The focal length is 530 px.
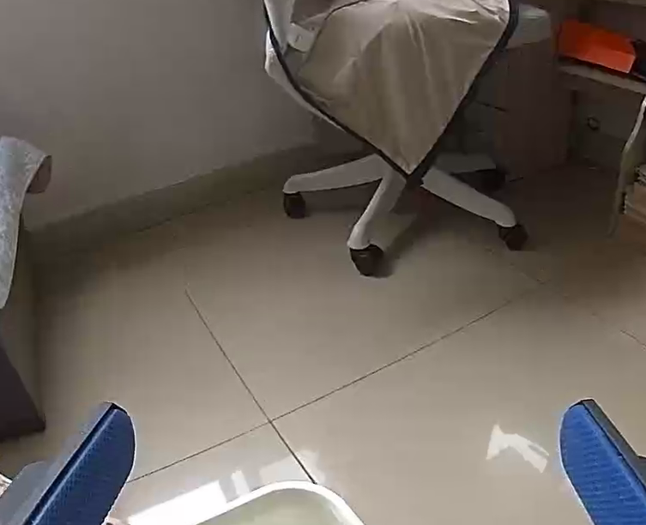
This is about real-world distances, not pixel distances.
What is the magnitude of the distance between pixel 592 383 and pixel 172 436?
644 millimetres

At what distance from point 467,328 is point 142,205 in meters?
0.85

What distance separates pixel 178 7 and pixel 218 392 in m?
0.89

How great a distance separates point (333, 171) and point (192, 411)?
689 millimetres

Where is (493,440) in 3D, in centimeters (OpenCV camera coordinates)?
(23.3, 24.6, 67.6)

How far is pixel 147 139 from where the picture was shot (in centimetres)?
123.3

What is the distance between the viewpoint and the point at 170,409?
0.77 m

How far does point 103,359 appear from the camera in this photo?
880 millimetres

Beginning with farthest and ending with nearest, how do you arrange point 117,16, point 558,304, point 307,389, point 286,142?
point 286,142 → point 117,16 → point 558,304 → point 307,389

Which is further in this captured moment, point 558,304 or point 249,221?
point 249,221

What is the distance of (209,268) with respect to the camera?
3.669 feet

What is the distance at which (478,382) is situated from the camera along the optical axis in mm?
773

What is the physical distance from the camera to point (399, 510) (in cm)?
60.2

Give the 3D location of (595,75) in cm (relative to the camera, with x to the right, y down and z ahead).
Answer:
(68.4, -47.5, 115.5)

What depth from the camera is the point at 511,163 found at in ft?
4.48

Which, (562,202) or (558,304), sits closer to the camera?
(558,304)

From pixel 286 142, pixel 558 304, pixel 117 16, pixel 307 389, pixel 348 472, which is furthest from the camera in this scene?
pixel 286 142

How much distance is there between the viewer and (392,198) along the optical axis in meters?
1.11

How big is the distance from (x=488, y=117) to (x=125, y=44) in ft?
3.11

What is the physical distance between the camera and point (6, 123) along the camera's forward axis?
103.2 cm

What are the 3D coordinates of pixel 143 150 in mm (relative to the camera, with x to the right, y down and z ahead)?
(-445, -275, 1241)

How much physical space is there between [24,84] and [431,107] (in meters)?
0.89

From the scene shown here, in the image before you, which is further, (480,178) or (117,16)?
(480,178)
